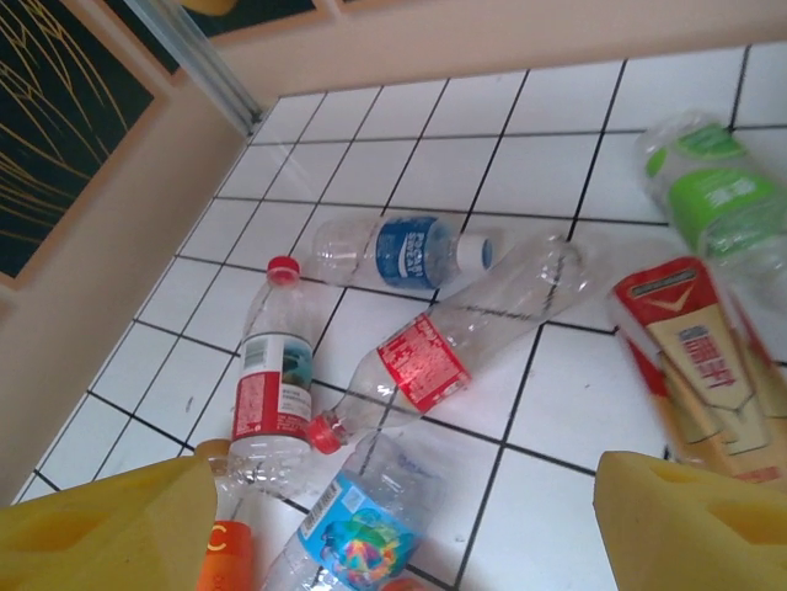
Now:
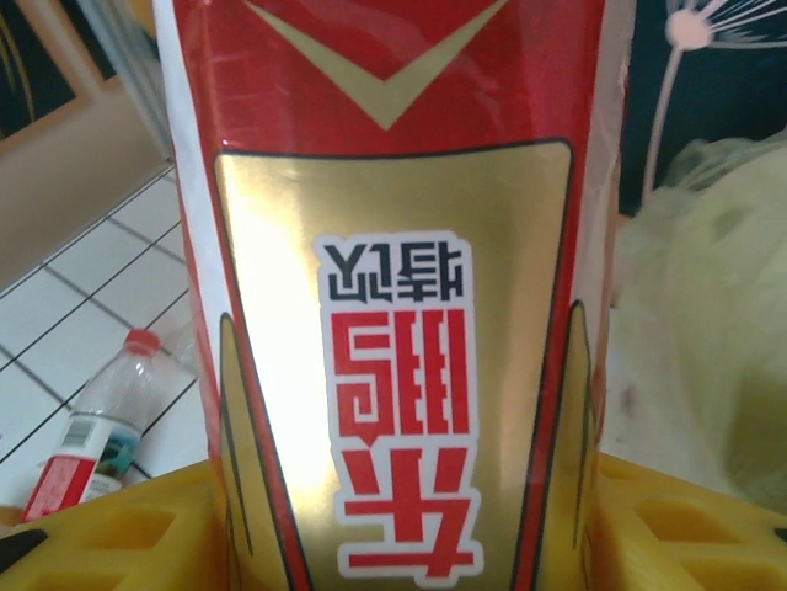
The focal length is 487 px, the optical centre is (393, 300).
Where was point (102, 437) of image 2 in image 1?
[278, 351]
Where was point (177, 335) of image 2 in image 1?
[312, 261]
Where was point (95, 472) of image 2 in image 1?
[282, 382]
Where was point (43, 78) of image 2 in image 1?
[122, 87]
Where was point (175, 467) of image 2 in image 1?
[354, 370]
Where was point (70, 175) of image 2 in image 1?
[172, 174]
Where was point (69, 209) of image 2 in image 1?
[181, 208]
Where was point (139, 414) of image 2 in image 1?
[303, 329]
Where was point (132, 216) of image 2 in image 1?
[235, 186]
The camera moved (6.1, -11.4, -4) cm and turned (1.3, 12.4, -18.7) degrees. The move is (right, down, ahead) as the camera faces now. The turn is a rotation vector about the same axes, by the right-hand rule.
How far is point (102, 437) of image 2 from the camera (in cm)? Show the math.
Same point in image 1: (278, 351)
Lens distortion: small
Without the rotation = (278, 351) rotated by (-1.3, -12.4, 18.7) degrees = (147, 306)
Shift in y = 306 − 437 = -131 px
Pixels from centre = 306 − 300 = 6 px
Depth = (focal length × move down − pixels from centre × move ahead) / shift = (487 × (-11.4) − 6 × (-4)) / (-131) = (-5551.8 − (-24)) / (-131) = -5527.8 / (-131) = 42.2 cm
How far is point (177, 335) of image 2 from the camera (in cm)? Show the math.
Same point in image 1: (312, 261)
Lens distortion: small
Without the rotation = (312, 261) rotated by (-1.3, -12.4, 18.7) degrees = (217, 227)
Shift in y = 227 − 335 = -108 px
Pixels from centre = 227 − 300 = -73 px
Depth = (focal length × move down − pixels from centre × move ahead) / shift = (487 × (-11.4) − (-73) × (-4)) / (-108) = (-5551.8 − 292) / (-108) = -5843.8 / (-108) = 54.1 cm
